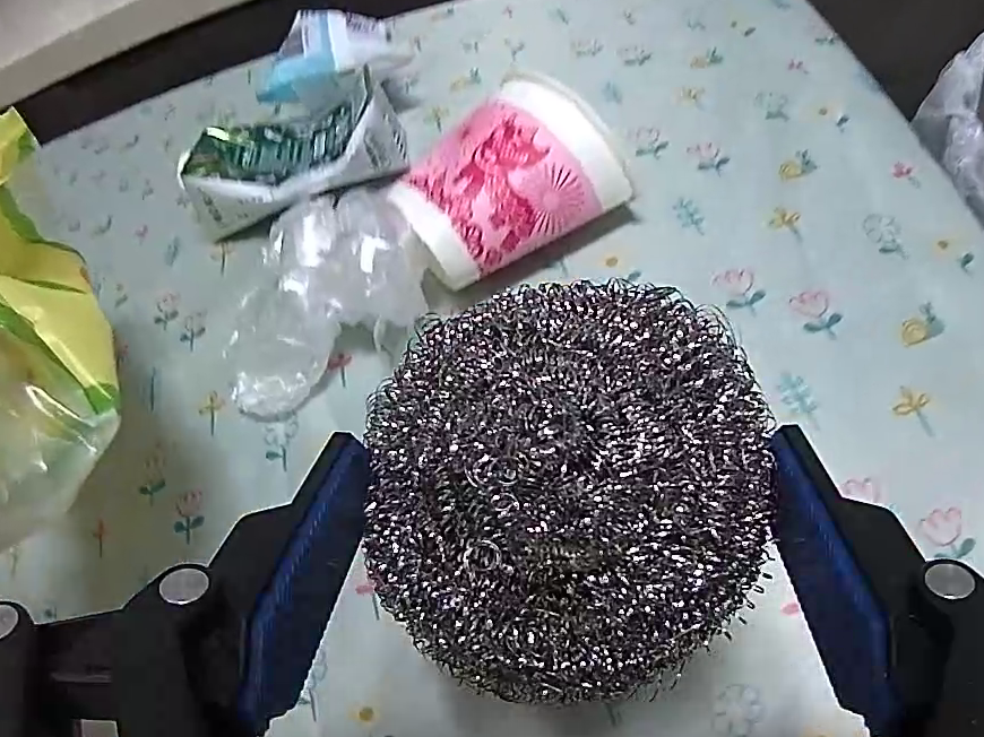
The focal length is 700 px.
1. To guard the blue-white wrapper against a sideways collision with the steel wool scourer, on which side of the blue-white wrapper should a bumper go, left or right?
Right
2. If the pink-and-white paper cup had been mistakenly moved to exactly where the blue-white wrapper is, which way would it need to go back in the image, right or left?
Right
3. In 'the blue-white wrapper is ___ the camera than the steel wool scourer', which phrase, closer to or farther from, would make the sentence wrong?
Closer to
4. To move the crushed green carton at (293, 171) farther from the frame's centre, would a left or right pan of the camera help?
Right
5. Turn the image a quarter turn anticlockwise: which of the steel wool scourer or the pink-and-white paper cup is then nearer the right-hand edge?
The steel wool scourer
